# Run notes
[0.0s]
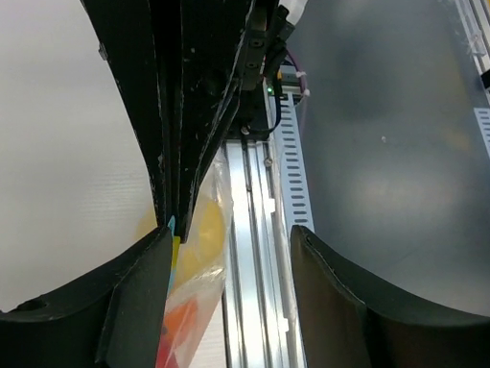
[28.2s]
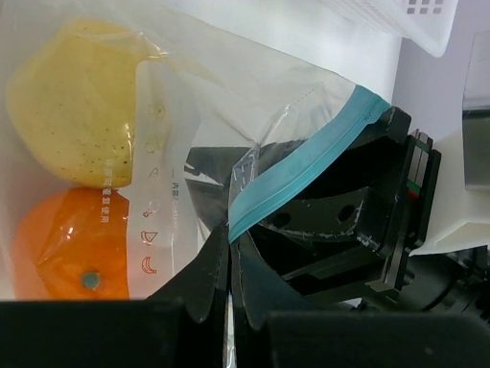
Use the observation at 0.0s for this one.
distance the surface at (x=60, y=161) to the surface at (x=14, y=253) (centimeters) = 11.6
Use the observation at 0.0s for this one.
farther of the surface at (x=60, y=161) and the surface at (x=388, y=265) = surface at (x=388, y=265)
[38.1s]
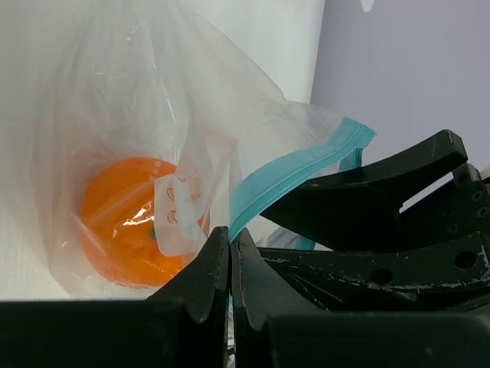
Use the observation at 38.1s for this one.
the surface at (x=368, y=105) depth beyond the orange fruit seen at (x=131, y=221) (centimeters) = 45.7
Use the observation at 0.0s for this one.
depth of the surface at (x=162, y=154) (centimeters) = 14.2
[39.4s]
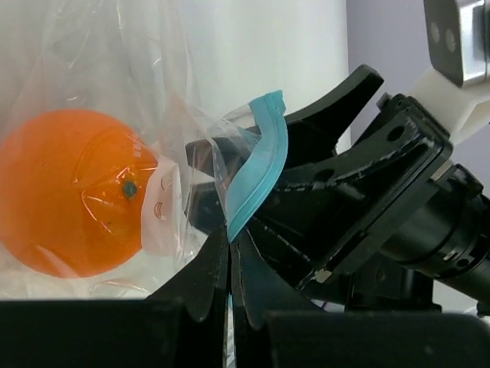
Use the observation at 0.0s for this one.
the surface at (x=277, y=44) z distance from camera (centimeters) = 42.0
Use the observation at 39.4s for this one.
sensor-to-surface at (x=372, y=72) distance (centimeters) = 21.1
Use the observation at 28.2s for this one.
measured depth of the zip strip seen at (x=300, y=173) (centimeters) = 13.9
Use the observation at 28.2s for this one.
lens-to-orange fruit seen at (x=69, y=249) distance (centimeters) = 17.9
